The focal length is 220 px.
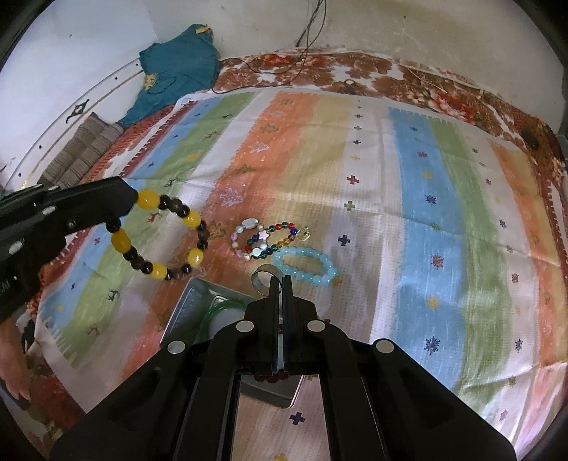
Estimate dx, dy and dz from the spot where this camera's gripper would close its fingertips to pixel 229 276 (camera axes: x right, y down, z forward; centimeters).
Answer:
(-7.3, 2.3, 15.2)

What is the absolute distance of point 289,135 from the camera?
0.427 meters

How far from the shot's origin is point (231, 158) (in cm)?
40.7

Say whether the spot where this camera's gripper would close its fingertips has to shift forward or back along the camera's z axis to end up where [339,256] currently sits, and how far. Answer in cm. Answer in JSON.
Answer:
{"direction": "forward", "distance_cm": 14.6}

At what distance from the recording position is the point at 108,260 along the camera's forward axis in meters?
0.309

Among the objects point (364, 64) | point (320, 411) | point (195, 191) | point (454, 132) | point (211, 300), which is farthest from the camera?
point (364, 64)

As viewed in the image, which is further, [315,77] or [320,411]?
[315,77]

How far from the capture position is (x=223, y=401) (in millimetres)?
44

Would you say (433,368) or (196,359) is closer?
(196,359)

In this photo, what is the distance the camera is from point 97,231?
1.163 feet

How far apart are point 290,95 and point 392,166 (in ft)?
1.217

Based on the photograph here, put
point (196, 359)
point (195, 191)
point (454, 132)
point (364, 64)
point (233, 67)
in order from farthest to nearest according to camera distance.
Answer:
point (233, 67) > point (364, 64) > point (454, 132) > point (195, 191) > point (196, 359)

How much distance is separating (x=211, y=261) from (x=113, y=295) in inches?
7.53

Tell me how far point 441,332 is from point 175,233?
412mm

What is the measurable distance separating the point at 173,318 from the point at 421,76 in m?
0.936

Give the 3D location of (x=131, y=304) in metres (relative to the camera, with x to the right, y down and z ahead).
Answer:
(-0.228, 0.109, 0.257)

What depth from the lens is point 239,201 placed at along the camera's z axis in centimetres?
34.7

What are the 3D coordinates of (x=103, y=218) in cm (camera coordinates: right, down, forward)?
(-8.5, -0.6, 7.7)

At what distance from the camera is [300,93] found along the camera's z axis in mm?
539

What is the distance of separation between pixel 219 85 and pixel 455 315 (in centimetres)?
93.0

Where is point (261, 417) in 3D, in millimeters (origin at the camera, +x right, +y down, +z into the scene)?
(-25, 203, 173)

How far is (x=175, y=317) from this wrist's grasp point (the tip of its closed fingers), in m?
0.140

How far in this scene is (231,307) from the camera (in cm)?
25.0

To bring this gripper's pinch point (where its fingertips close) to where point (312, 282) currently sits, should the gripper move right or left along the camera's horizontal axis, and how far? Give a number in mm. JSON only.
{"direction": "right", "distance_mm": 34}

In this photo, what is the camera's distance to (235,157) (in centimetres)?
40.8

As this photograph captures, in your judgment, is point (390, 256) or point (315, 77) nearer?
point (390, 256)

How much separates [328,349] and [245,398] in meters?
0.200
